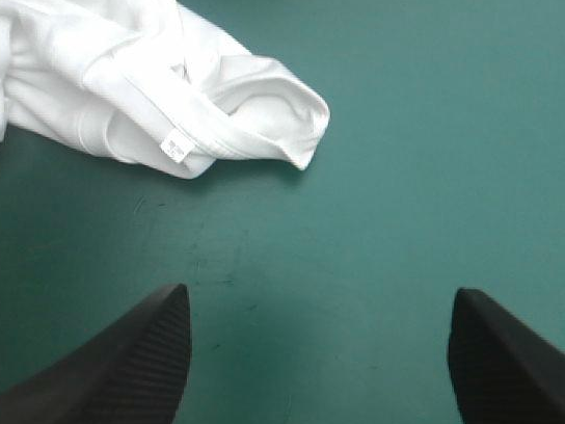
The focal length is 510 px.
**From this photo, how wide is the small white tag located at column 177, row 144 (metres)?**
Around 0.016 m

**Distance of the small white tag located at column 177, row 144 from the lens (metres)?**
Around 0.313 m

